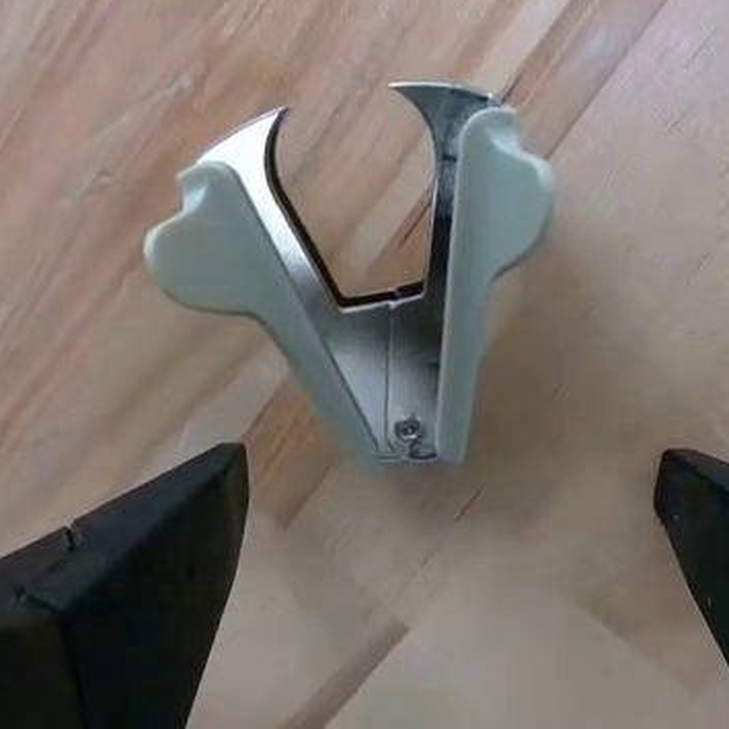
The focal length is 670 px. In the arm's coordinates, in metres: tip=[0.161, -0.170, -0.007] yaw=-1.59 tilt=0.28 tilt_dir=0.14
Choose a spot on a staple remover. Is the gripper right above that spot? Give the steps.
Staple remover: at (364, 356)
Where the gripper would land: (453, 477)
Gap right in the image ≈ -0.013 m
Gap up in the image ≈ 0.021 m
Image right, in the arm's axes = (cos(yaw), sin(yaw)) = (cos(-1.59), sin(-1.59)) = (-0.019, -1.000)
Image up, in the arm's axes = (-sin(yaw), cos(yaw)) = (1.000, -0.019)
Move = gap right × image right + gap up × image up = -0.013 × (-0.019, -1.000) + 0.021 × (1.000, -0.019) = (0.021, 0.013) m
Goal = tip + move = (0.161, -0.170) + (0.021, 0.013) = (0.182, -0.157) m
Distance to move = √(0.021² + 0.013²) = 0.025 m
Lined up (within 0.02 m)? 0.025 ≥ 0.02, so no
